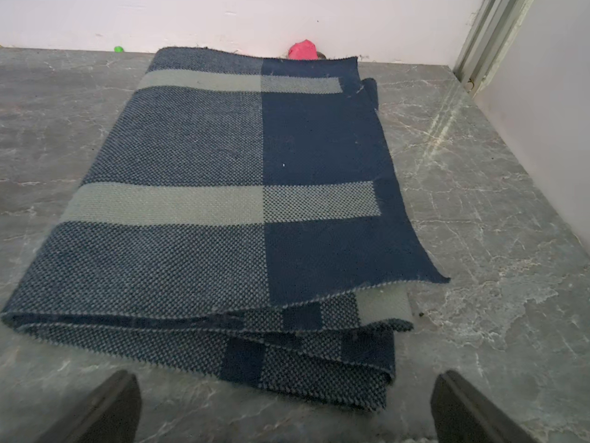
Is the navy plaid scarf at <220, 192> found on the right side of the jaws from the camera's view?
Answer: no
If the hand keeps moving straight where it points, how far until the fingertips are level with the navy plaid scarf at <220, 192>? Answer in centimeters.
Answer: 13.5
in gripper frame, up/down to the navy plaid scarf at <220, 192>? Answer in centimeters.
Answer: up: 0.7
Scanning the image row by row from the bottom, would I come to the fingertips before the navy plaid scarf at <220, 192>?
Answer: yes
